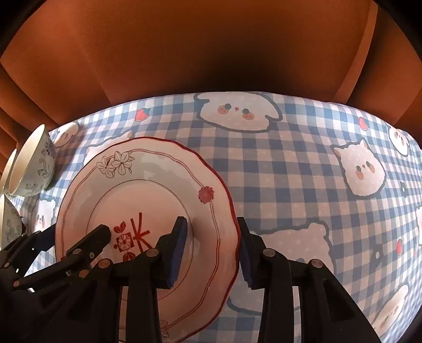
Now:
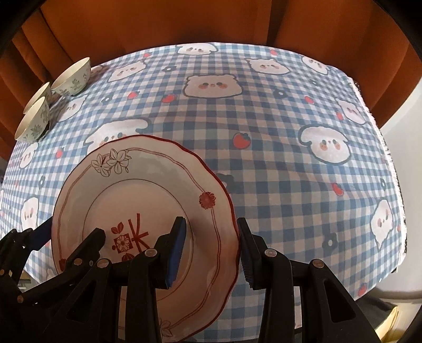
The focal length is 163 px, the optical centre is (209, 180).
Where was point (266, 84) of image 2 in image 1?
[366, 237]
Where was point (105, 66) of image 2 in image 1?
[81, 129]
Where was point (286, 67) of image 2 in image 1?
[380, 161]
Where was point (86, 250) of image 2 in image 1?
on the gripper
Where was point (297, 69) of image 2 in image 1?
[388, 160]
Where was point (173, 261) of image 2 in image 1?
on the gripper
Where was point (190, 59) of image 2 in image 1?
[231, 149]
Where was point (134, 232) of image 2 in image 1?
moved
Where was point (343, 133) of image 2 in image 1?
out of view
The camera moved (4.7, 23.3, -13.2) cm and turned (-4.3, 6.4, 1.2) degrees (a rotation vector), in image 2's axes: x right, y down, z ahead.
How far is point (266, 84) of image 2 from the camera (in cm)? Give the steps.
Match in image 1: (366, 237)
Lens distortion: too large to triangulate
Estimated depth ≈ 25.7 cm
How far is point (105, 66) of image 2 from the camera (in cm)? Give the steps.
Match in image 1: (81, 129)
Lens distortion: too large to triangulate
Estimated depth ≈ 31.4 cm
